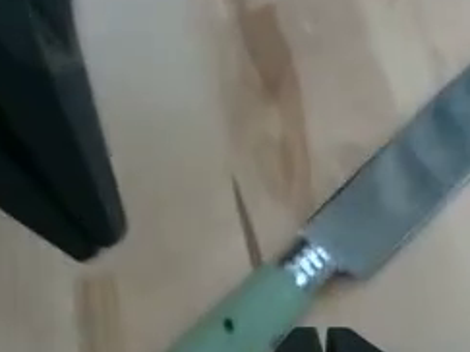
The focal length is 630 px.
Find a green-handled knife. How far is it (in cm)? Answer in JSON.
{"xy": [236, 345], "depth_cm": 13.5}
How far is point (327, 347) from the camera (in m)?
0.098
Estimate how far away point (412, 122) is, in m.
0.150
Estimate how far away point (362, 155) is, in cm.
15.2
